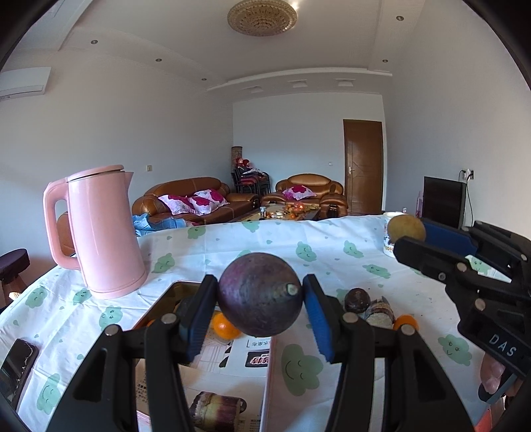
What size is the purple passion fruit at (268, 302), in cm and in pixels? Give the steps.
Real span ≈ 4.7 cm
Edges: (229, 263), (291, 325)
Span in pixels = √((291 - 229)² + (325 - 263)²) = 88 px
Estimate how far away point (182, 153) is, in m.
3.171
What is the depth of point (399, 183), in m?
2.929
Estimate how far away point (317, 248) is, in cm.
46.9
